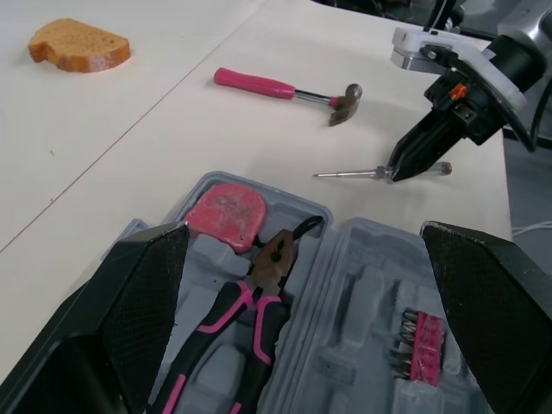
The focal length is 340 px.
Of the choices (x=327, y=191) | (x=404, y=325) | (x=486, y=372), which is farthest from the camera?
(x=327, y=191)

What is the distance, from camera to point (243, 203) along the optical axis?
0.910ft

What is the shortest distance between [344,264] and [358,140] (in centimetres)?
17.2

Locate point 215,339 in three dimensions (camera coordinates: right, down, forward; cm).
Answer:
(-4.0, 8.5, 21.5)

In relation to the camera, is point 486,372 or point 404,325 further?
point 404,325

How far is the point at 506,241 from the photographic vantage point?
0.247 feet

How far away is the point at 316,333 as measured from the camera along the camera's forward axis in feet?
0.717

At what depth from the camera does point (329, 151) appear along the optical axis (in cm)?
35.7

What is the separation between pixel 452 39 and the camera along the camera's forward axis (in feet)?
0.856

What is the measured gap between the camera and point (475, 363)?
75 millimetres

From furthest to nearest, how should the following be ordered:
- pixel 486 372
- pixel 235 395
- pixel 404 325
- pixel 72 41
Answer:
pixel 72 41
pixel 404 325
pixel 235 395
pixel 486 372

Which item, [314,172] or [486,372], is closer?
[486,372]

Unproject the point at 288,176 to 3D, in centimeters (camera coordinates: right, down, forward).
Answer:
(1.0, -2.9, 32.9)

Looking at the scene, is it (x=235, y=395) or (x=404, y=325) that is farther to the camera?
(x=404, y=325)

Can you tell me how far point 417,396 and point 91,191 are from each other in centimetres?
29.9

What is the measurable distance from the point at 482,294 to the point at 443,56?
241mm

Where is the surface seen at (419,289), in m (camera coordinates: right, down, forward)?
(0.103, 0.060, 0.245)

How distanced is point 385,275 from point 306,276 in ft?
0.200

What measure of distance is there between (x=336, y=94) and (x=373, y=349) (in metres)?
0.313

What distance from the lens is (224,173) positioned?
11.68 inches

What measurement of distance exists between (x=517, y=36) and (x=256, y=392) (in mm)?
314

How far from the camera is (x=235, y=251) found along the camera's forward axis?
25.9 centimetres

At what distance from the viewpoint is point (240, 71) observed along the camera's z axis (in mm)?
452
